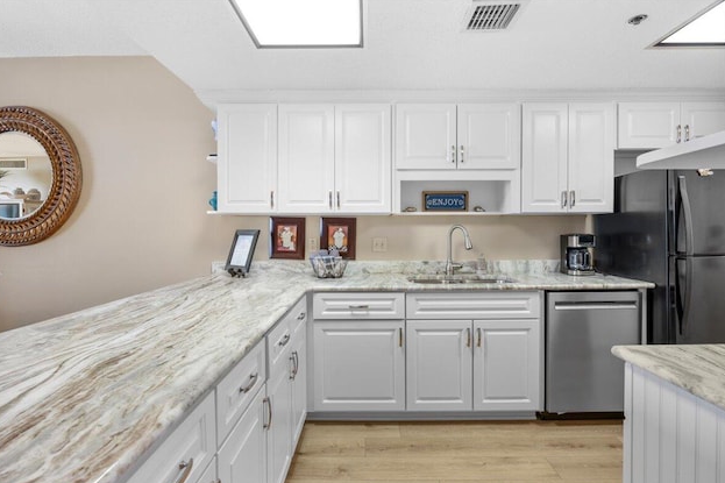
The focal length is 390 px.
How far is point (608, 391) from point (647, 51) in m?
2.09

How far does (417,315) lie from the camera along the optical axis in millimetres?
2518

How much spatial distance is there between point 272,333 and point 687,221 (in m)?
2.46

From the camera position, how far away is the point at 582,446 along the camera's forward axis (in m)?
2.26

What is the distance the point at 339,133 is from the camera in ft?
9.13

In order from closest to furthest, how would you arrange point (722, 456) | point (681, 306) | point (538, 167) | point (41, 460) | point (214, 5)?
point (41, 460)
point (722, 456)
point (214, 5)
point (681, 306)
point (538, 167)

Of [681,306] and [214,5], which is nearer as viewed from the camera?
[214,5]

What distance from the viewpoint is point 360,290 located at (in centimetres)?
250

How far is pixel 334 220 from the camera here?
3.12 metres

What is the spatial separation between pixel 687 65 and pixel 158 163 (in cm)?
378

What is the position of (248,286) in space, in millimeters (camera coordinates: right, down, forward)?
(-690, 275, 2332)

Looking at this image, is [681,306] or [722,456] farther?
[681,306]

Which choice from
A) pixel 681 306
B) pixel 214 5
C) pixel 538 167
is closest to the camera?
pixel 214 5

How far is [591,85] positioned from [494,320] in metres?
1.77

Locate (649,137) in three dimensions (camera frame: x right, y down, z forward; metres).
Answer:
(2.08, -0.75, 2.80)

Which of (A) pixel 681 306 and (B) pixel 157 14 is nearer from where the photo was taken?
(B) pixel 157 14

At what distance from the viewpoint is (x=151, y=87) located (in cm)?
312

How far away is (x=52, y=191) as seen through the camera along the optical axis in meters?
3.07

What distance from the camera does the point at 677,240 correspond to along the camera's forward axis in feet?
7.64

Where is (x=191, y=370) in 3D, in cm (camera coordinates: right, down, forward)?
(-41, 31, 93)

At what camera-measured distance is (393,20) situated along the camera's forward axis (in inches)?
74.9

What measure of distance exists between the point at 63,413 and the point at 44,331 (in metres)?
0.79

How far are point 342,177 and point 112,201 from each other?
192 cm
